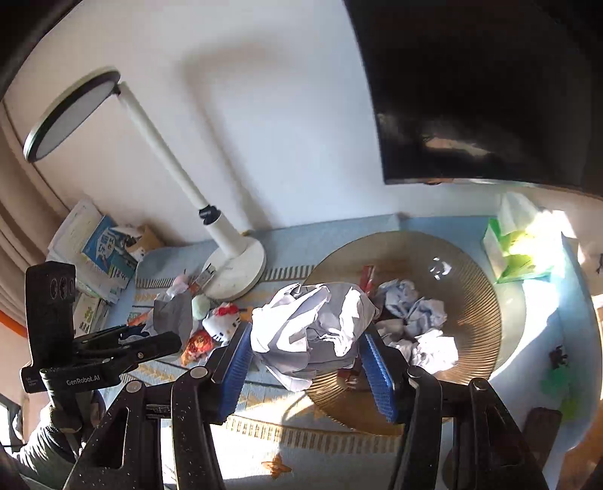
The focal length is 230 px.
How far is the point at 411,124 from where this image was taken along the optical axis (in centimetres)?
19.3

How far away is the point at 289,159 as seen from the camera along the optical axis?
349 millimetres

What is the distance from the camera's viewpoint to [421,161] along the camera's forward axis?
224 millimetres

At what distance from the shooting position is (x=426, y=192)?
13.99 inches

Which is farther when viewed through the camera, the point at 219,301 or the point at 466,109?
the point at 219,301

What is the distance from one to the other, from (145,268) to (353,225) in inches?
21.71

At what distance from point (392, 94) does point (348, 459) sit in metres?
0.419

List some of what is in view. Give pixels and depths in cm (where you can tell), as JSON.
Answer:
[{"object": "green tissue pack", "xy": [516, 245]}, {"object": "white desk lamp", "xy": [234, 270], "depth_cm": 45.7}, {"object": "crumpled white paper wad", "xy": [313, 328], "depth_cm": 10.6}, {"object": "dark monitor", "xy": [479, 87]}, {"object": "red packet", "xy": [366, 277], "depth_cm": 31.4}]

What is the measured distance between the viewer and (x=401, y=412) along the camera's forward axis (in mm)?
61

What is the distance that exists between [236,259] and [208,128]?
0.874 ft

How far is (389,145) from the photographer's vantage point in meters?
0.219

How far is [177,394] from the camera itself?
0.060 m

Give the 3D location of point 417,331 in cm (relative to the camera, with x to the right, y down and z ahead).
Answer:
(14.2, 8.2, 25.7)

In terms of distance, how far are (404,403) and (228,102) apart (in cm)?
39.2

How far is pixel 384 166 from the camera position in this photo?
0.242m

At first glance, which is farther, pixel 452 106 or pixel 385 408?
pixel 452 106

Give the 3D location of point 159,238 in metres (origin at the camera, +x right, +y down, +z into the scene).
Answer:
(-0.417, -0.079, 0.587)

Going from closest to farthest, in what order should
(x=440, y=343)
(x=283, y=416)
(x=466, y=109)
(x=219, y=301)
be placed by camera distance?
(x=466, y=109) → (x=440, y=343) → (x=283, y=416) → (x=219, y=301)
